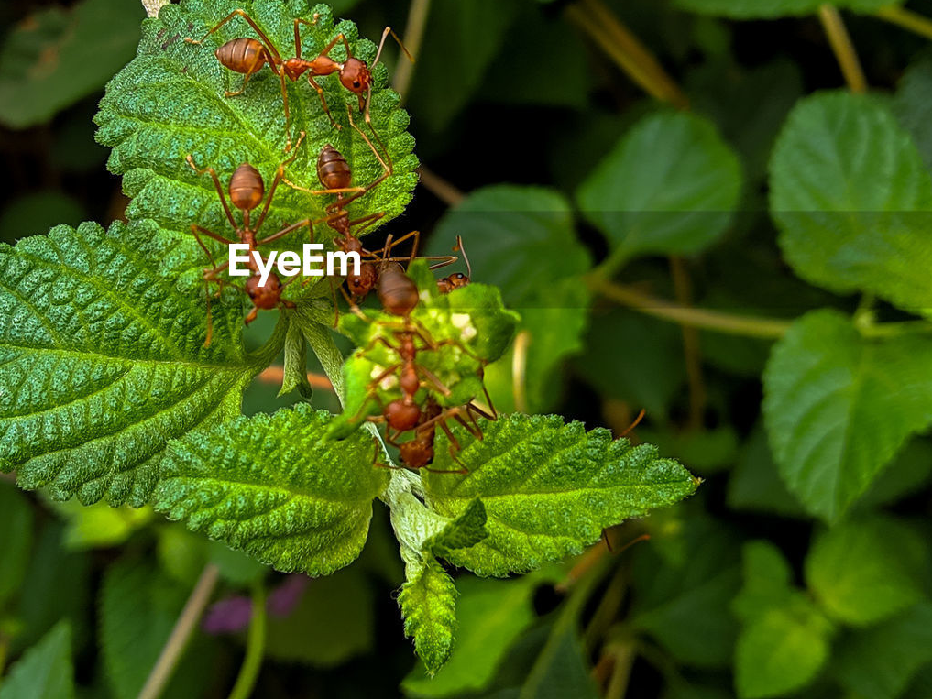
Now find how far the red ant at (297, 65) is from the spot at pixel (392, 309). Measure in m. 0.015 m.
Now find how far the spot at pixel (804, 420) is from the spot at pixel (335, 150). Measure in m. 0.045 m.
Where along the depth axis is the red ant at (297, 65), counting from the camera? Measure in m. 0.081 m.
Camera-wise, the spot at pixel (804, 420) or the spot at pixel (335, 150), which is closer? The spot at pixel (335, 150).
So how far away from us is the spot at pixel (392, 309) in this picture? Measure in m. 0.075 m.
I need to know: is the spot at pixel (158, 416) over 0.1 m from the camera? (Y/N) N.
